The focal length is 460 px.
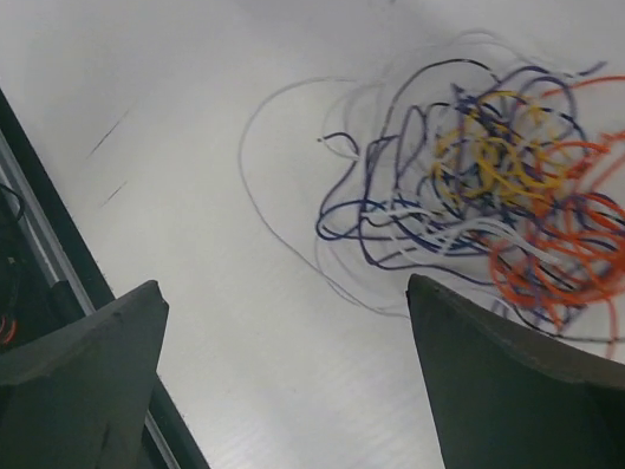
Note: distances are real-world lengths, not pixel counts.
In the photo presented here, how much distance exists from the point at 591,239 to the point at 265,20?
22.6 centimetres

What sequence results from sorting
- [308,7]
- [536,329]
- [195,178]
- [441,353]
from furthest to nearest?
[195,178], [308,7], [536,329], [441,353]

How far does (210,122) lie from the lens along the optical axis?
1.000ft

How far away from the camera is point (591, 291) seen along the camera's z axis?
0.22m

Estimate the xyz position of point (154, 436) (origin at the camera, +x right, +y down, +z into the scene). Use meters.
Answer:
(-0.106, 0.135, 0.301)

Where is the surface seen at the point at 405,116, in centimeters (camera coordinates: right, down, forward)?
(5.2, -6.6, 26.1)

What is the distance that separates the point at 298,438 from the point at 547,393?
228 mm

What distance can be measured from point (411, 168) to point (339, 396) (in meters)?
0.14

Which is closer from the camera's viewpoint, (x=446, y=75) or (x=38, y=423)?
(x=38, y=423)

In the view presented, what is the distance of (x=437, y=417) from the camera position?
125mm

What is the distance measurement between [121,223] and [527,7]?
0.939 ft

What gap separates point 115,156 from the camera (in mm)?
333

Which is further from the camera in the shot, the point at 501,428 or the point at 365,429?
the point at 365,429

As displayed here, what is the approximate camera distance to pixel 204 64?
12.16 inches

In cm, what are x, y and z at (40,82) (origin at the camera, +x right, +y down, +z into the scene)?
(-22.3, -12.5, 36.5)

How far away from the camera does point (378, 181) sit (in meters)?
0.26

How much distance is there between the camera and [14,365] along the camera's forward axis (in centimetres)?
7.9

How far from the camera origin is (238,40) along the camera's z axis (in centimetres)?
30.0

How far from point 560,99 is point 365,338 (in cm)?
16.0

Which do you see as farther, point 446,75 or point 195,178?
point 195,178

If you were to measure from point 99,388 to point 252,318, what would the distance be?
194mm

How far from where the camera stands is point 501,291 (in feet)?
0.79

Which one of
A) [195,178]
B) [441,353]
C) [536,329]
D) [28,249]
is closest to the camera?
[441,353]
